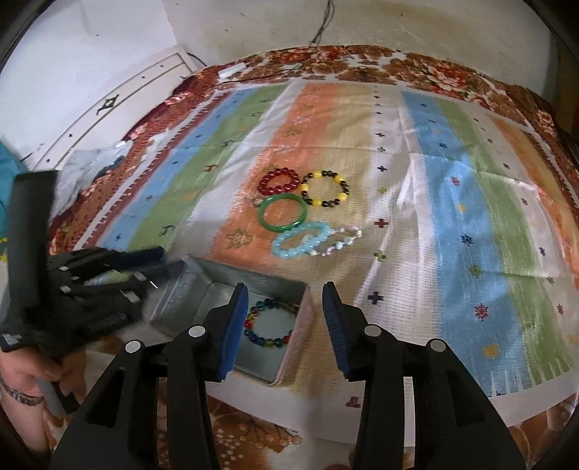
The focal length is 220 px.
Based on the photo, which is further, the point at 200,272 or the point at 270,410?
the point at 200,272

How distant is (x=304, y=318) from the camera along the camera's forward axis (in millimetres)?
176

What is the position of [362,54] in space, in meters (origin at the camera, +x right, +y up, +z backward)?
(0.319, 0.788, -0.682)

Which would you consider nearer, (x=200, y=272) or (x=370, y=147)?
(x=200, y=272)

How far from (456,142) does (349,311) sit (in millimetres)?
506

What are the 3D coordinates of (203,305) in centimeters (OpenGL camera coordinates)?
(-10.6, -8.5, -25.4)

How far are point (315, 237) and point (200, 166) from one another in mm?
316

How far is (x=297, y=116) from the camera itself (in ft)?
1.634

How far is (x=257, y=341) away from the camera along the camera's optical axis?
0.732 ft

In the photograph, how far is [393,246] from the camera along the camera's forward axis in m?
0.259

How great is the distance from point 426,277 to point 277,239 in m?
0.199

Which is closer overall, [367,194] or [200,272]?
[200,272]

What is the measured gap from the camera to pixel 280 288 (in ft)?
0.679

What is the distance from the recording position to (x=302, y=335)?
181mm

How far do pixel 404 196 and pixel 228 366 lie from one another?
1.068 ft

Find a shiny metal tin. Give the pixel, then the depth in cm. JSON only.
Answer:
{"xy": [289, 289], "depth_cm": 20.1}

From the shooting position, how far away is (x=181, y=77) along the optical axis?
923mm

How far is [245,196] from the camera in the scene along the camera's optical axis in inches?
14.18
